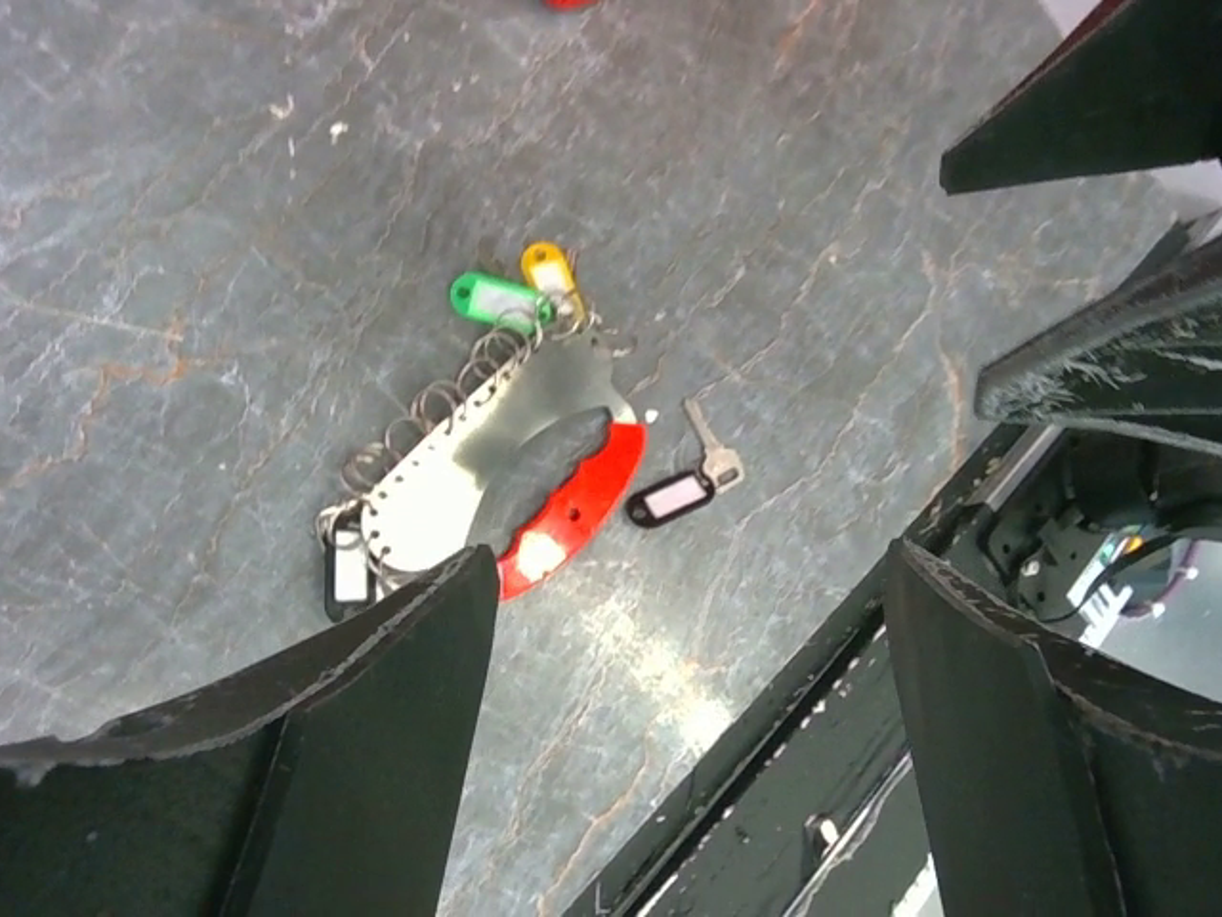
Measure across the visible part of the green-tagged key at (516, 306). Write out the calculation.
Real size ≈ 5.0 cm
Opposite edges: (450, 290), (552, 315)
Apparent size = √((552 − 450)² + (315 − 290)²) = 105 px
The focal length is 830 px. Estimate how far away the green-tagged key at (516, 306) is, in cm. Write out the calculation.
Distance = focal length × real size ÷ apparent size = 830 × 5.0 ÷ 105 = 39.5 cm
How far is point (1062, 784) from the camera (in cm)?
7.8
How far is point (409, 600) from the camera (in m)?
0.116
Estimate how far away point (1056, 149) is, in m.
0.236
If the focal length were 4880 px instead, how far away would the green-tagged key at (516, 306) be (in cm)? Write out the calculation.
Distance = focal length × real size ÷ apparent size = 4880 × 5.0 ÷ 105 = 232.4 cm
